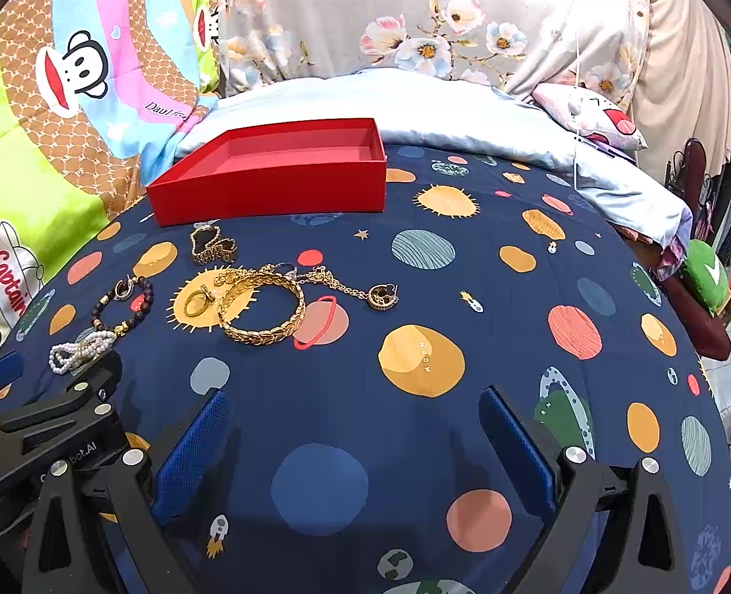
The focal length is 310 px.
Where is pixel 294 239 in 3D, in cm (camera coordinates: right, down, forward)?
(-5.8, -4.7, 24.6)

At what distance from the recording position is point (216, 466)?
11.5 centimetres

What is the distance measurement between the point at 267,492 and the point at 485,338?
144mm

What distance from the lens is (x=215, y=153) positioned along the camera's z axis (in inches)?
15.17

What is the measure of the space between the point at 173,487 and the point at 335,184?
0.247m

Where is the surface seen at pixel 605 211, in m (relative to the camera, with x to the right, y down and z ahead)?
(0.460, -0.166, 0.442)

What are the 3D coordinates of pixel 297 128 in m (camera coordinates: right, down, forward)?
(-0.103, -0.263, 0.420)

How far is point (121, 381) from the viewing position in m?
0.141

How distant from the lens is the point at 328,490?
11.3cm

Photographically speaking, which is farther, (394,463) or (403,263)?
(403,263)

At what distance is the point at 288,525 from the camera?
0.325ft

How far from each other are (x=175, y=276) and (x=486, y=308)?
0.233 meters

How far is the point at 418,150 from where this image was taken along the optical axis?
43.7cm

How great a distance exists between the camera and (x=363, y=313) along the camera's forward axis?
0.620 feet

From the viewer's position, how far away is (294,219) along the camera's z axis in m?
0.266

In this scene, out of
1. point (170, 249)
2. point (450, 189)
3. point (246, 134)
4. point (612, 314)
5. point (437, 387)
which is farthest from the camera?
point (246, 134)

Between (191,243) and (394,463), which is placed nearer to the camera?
(394,463)

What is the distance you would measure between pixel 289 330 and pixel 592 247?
30.8 cm

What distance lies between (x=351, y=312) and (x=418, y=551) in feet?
0.451

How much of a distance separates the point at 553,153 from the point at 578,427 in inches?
19.68

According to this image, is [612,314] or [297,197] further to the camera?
[297,197]

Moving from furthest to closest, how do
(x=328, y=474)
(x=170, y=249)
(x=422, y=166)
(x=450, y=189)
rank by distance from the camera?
(x=422, y=166), (x=450, y=189), (x=170, y=249), (x=328, y=474)

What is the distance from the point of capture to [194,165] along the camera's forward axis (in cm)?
33.1
